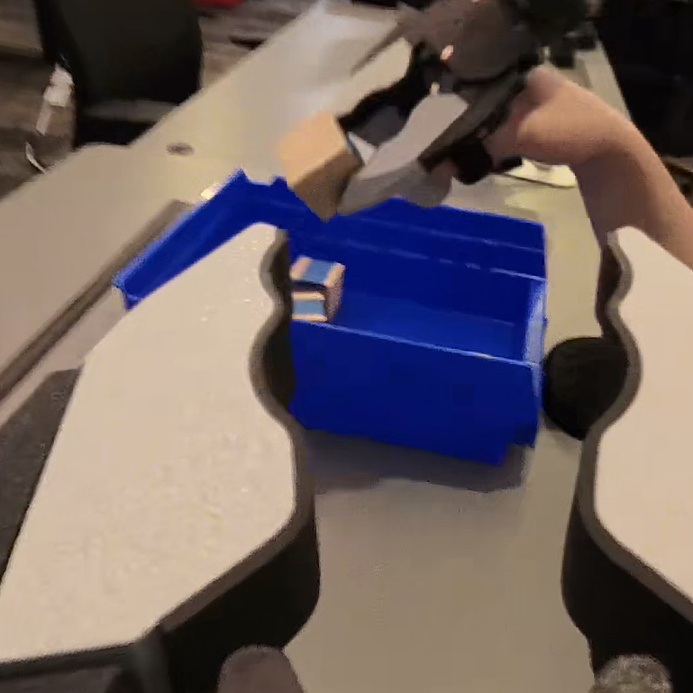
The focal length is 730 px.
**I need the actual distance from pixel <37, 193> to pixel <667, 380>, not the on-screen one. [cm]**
About 84.2 centimetres, straight-line.

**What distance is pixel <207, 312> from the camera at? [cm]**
I'd estimate 10.5 centimetres.

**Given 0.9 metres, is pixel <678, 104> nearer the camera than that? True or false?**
false

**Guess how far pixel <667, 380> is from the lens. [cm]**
Approximately 8.7 centimetres.

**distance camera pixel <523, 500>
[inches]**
I'd estimate 19.5 inches.

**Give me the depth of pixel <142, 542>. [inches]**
It's about 3.0 inches away.

